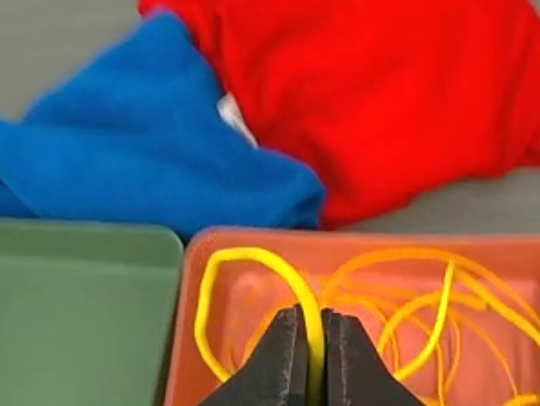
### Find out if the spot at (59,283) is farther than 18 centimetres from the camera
Yes

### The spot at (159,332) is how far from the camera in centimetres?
39.2 centimetres

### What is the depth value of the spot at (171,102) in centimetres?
38.1 centimetres

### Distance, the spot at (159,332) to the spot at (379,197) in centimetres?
14.1 centimetres

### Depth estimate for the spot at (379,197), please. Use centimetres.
36.0 centimetres

